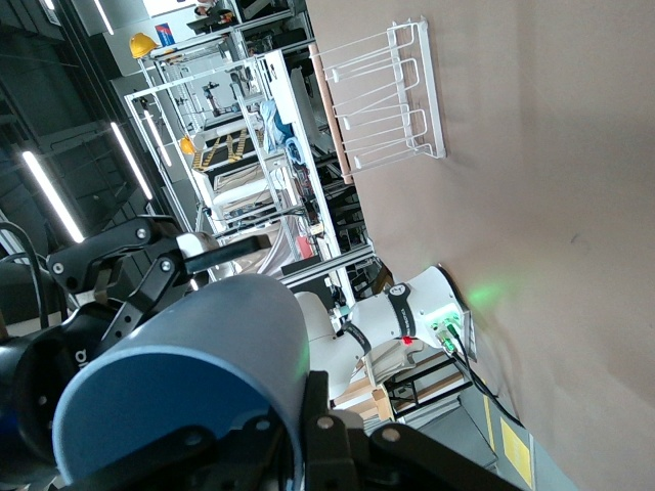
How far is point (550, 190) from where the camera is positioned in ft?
1.595

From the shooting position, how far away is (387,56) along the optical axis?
779mm

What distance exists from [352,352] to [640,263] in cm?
54.0

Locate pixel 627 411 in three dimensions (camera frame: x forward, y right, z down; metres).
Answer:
(0.486, 0.369, 0.204)

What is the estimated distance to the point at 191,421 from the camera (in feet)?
0.562

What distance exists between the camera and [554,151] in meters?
0.458

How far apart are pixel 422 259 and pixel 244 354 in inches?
38.79

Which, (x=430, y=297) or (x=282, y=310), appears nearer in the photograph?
(x=282, y=310)

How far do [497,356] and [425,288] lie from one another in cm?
20.3

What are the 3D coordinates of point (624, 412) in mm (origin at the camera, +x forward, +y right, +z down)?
(491, 369, 207)

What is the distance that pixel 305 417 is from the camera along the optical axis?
0.125m

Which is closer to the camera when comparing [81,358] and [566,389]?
[81,358]

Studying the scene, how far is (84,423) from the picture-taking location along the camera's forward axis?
12.9 centimetres

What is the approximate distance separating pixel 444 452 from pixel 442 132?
679 mm

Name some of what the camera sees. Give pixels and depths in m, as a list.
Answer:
- cup holder (430,97): 0.679 m

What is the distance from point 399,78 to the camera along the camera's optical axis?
761mm

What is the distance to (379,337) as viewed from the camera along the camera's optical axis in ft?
2.834

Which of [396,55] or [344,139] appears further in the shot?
[344,139]
